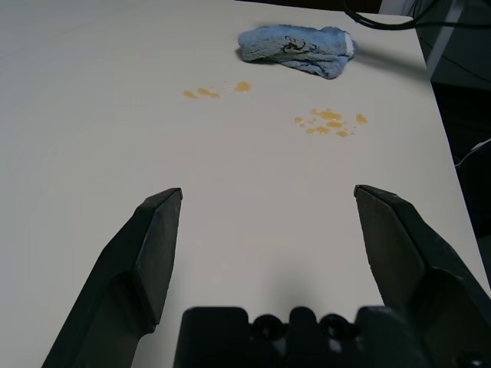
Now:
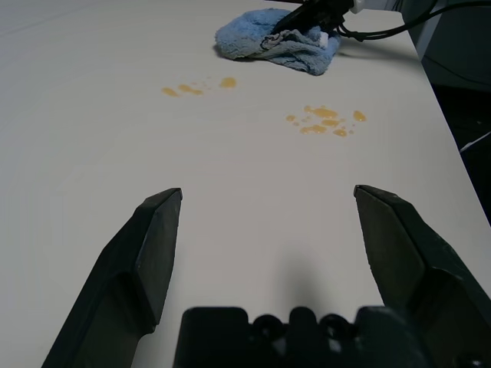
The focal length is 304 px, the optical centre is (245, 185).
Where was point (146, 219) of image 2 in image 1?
on the gripper
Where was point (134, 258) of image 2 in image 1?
on the gripper
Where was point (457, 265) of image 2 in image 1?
on the gripper
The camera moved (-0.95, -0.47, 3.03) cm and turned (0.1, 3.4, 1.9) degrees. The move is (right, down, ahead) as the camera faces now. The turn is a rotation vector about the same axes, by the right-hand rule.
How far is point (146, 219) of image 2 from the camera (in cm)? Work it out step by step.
In image 1: it moves with the camera, so can't triangulate
Estimated depth ≈ 9.1 cm
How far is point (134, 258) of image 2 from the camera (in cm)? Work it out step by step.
In image 1: it moves with the camera, so can't triangulate
Estimated depth ≈ 7.7 cm
